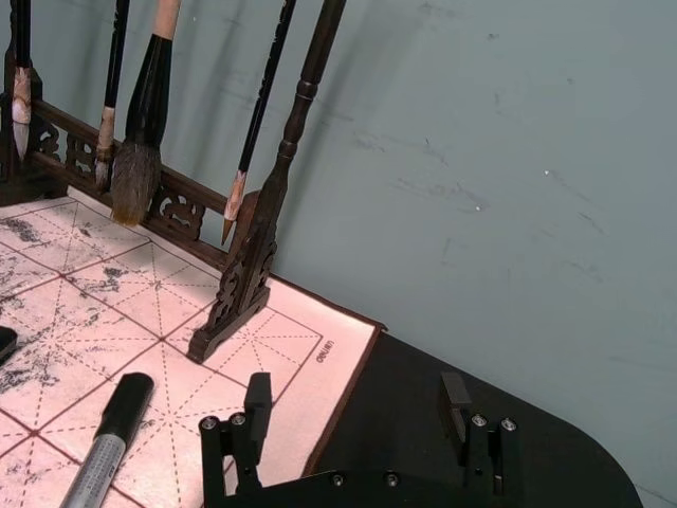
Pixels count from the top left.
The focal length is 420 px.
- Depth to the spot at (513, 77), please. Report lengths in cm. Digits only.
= 33.4
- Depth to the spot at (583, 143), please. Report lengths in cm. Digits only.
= 33.6
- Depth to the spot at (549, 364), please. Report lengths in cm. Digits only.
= 40.1
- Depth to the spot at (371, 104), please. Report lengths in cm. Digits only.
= 37.0
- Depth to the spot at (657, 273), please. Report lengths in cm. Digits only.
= 35.1
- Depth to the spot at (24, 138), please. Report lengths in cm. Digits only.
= 35.0
